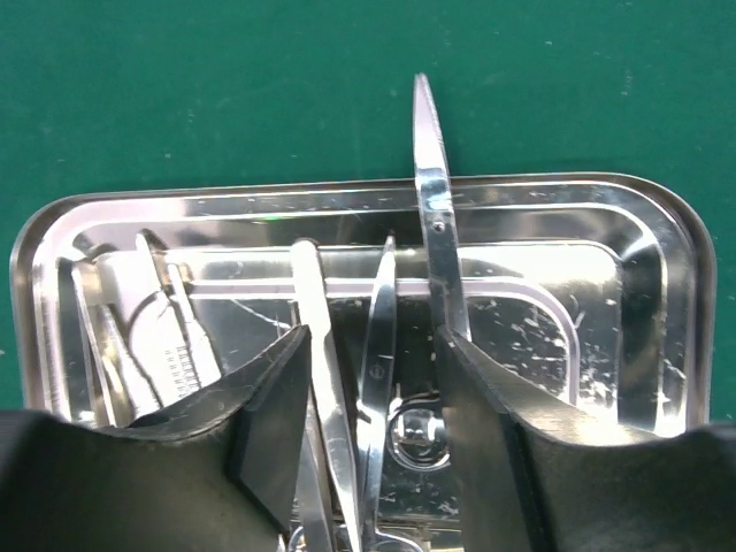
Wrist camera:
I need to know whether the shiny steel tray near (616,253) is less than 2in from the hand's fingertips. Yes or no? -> no
